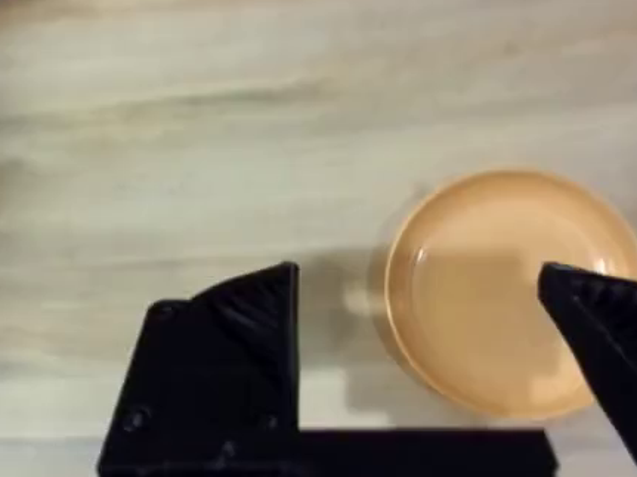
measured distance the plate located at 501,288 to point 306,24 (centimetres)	26.4
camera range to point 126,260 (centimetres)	43.8
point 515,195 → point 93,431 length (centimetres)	37.4
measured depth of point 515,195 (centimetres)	40.3
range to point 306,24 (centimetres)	44.9
